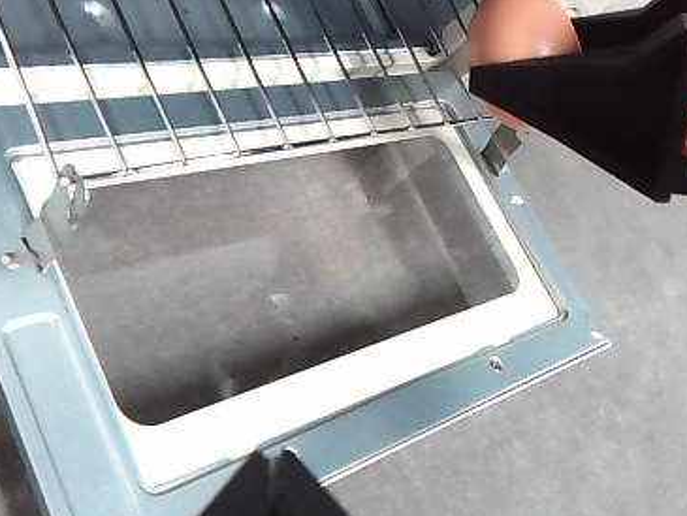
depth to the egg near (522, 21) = 0.343 m
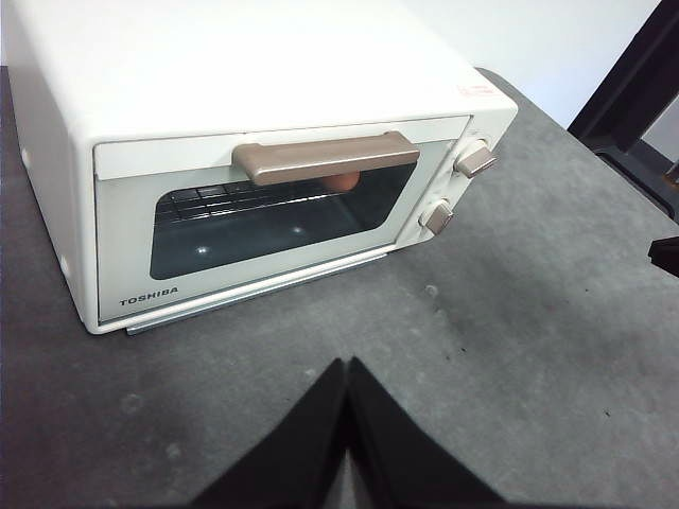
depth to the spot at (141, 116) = 0.249 m
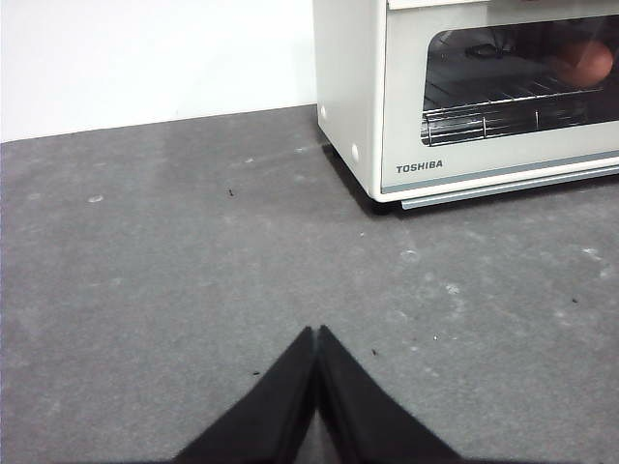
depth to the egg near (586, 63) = 0.358 m
